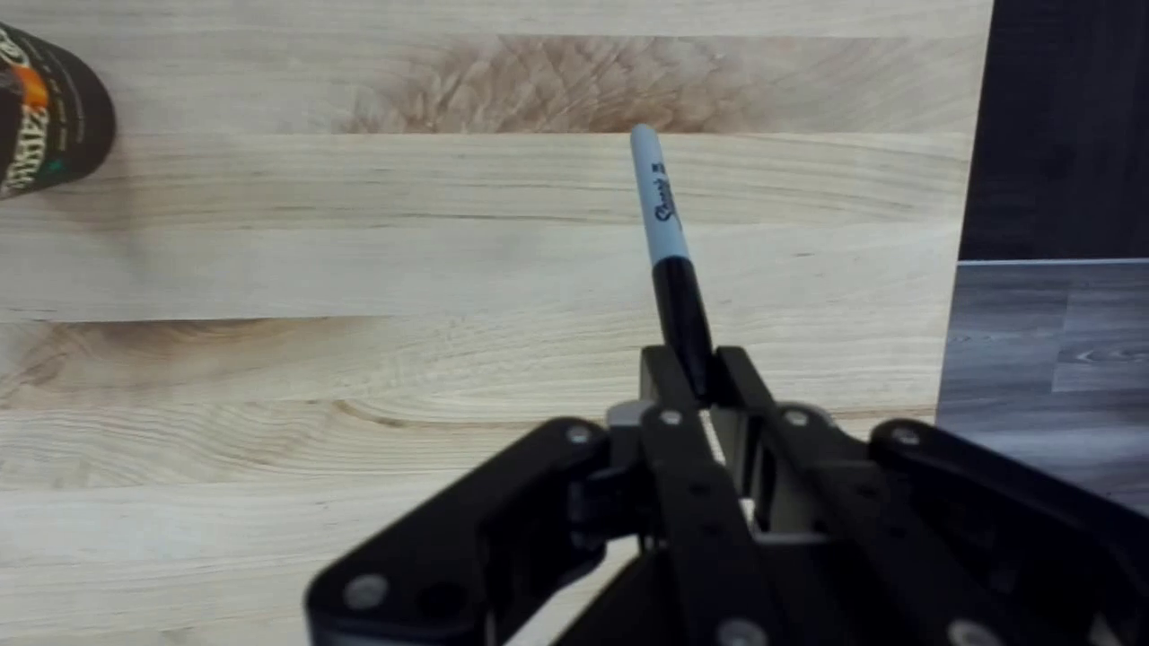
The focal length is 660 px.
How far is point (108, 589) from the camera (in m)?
0.344
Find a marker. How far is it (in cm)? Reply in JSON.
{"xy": [663, 212], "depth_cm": 19.5}
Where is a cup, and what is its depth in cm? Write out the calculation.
Location: (67, 126)
Edges: (58, 46), (58, 185)
Size in the image = 185 − 46 = 139 px
Actual size ≈ 5.5 cm
Distance = focal length × actual size / size in the image = 660 × 5.5 / 139 = 26.1 cm
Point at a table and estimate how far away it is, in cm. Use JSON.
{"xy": [295, 268], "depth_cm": 31.1}
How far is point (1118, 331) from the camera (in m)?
1.231
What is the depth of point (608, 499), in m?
0.121
